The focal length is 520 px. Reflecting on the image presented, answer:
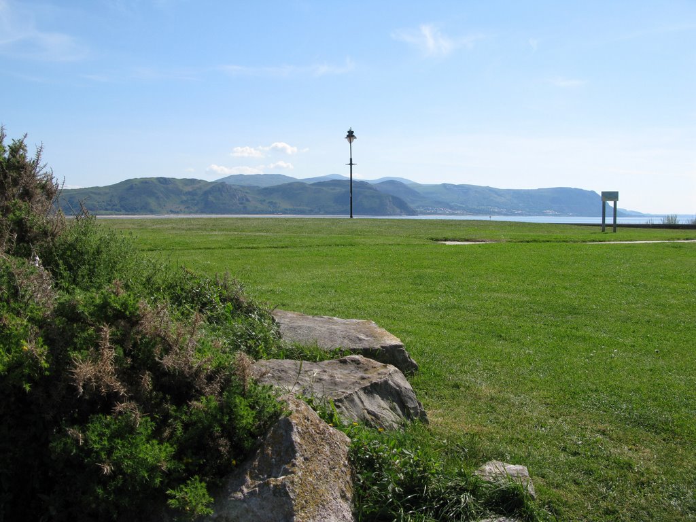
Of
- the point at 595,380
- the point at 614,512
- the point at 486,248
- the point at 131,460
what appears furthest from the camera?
the point at 486,248

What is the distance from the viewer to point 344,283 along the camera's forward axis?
1233cm

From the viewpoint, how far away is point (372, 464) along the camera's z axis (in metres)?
3.80

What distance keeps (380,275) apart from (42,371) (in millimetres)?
10548

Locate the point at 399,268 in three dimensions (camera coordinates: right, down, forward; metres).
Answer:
(1.46, 0.20, 14.88)

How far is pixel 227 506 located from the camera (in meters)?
3.14

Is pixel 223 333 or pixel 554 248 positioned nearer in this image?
pixel 223 333

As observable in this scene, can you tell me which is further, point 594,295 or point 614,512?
point 594,295

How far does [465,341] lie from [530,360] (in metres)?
1.04

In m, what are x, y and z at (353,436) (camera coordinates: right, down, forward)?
(0.04, 1.35, 4.04)

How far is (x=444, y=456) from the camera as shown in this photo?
14.2 ft

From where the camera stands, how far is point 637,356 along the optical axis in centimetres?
733

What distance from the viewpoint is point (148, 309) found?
377 centimetres

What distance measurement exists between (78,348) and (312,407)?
5.83 ft

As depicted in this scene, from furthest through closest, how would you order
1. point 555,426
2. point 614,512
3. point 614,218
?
point 614,218, point 555,426, point 614,512

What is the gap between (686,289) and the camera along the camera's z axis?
11.9m

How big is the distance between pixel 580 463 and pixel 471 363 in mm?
2448

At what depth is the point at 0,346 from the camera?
3.39m

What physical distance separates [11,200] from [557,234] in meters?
29.8

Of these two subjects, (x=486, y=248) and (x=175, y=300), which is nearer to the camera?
(x=175, y=300)

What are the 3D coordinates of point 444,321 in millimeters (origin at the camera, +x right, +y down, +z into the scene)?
(1650, 1032, 8977)

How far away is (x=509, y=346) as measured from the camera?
25.1 feet

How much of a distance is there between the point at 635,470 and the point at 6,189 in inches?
293
